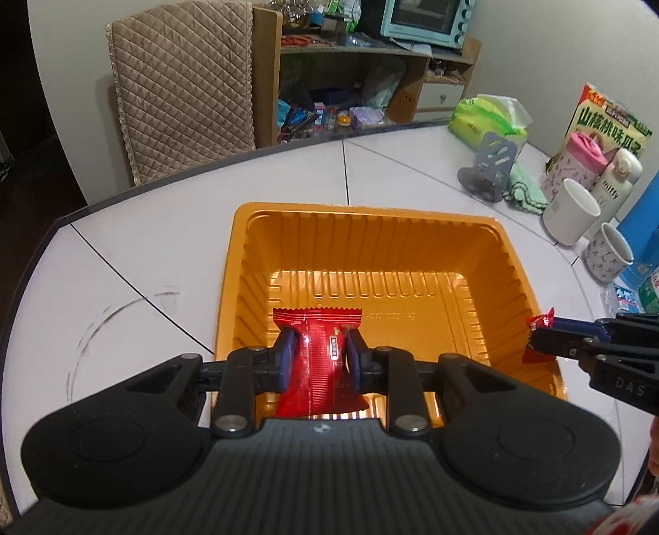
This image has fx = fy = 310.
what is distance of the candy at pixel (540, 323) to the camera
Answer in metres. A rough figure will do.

0.18

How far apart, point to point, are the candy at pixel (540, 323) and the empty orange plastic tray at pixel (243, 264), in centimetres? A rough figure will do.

23

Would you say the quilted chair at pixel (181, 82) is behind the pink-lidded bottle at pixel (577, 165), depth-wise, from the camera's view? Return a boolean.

true

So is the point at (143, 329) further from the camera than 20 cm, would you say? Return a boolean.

true

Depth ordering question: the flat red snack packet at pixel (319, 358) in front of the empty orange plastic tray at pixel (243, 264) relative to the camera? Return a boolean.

true

